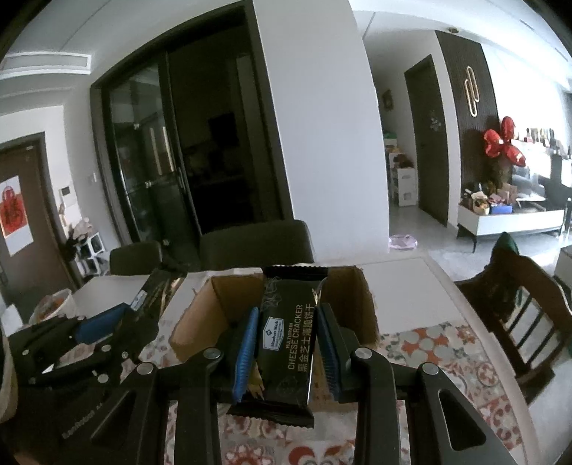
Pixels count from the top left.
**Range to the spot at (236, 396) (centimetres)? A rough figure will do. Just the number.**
6

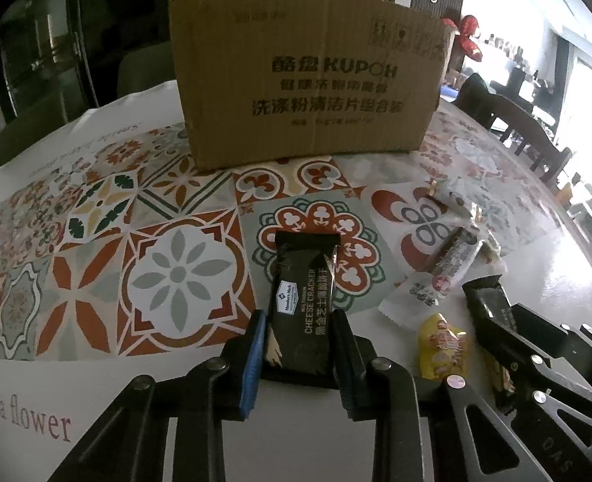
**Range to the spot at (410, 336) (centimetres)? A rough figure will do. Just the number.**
12

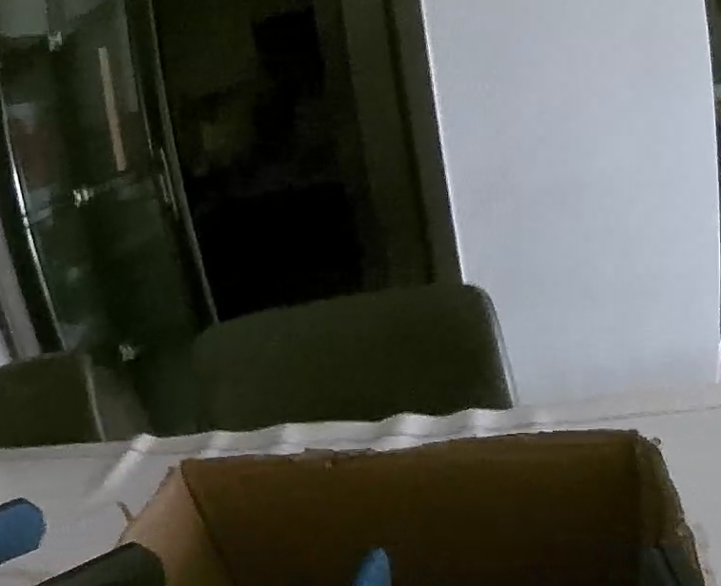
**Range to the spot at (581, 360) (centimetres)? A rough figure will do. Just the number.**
132

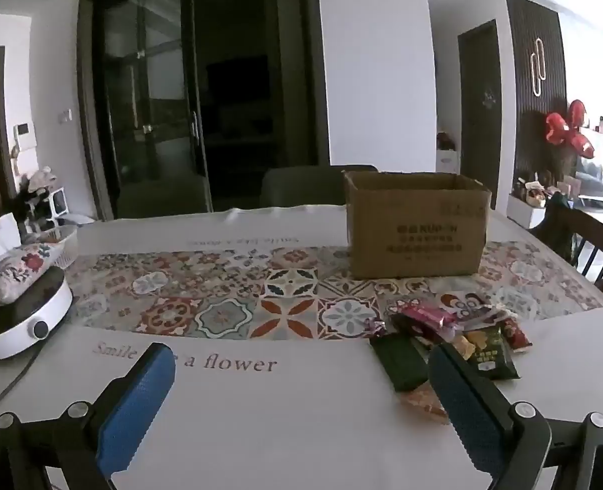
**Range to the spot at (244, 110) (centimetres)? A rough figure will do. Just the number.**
168

